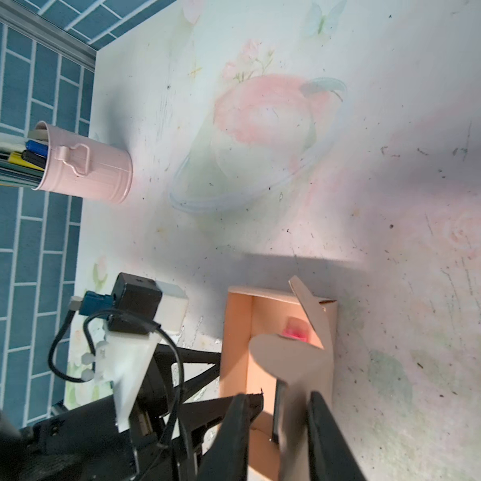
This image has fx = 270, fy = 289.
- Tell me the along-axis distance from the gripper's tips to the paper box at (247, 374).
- 13.8 centimeters or so.
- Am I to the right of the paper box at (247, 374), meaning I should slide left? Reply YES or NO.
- YES.
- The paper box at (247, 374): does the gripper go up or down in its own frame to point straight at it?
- Move the gripper down.
